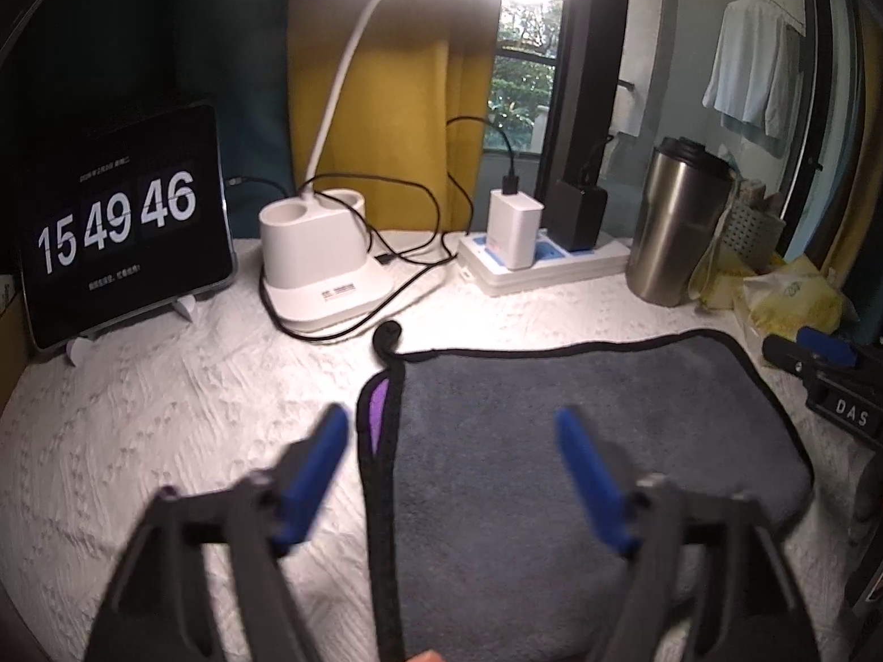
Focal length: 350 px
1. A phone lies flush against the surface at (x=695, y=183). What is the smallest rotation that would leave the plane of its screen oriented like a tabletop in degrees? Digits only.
90
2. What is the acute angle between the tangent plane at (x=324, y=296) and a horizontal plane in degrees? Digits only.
4
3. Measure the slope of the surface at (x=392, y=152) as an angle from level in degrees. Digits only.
84
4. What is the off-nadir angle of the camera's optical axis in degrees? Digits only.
48
